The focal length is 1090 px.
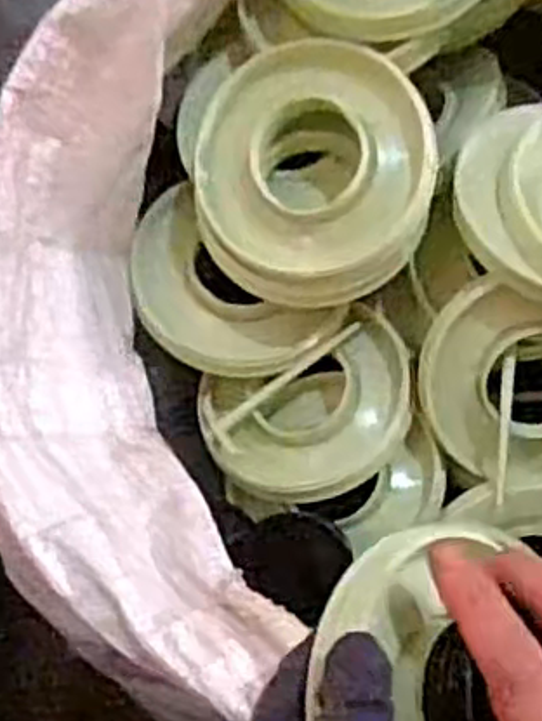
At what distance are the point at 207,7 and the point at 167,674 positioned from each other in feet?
1.285

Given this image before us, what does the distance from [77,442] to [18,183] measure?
0.447ft

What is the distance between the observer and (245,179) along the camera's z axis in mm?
614

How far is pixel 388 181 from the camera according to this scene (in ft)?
1.971

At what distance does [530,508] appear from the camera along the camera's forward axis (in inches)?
23.56

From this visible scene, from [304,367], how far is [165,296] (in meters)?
0.093

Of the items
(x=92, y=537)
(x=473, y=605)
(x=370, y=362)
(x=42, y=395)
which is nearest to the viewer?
(x=473, y=605)

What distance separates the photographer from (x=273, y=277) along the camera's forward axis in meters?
0.626

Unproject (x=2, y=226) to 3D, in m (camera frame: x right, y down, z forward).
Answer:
(-0.135, -0.066, 0.572)

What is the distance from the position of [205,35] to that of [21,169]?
0.184m

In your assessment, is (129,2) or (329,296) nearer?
(129,2)

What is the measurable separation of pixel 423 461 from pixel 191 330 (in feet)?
0.520

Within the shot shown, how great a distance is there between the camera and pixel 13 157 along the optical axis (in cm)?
57.4

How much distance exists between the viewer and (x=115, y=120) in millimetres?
604

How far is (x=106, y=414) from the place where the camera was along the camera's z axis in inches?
24.29

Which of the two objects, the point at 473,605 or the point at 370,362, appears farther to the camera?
the point at 370,362

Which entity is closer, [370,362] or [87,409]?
[87,409]

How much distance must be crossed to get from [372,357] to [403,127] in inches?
5.68

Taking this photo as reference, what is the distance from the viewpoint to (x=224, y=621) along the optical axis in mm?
516

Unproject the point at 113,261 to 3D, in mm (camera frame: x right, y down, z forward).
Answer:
(-91, -56, 654)

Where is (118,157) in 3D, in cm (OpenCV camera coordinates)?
(-8.2, -11.0, 62.1)

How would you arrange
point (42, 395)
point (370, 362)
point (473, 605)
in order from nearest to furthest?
point (473, 605) → point (42, 395) → point (370, 362)

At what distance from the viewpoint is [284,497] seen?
638mm
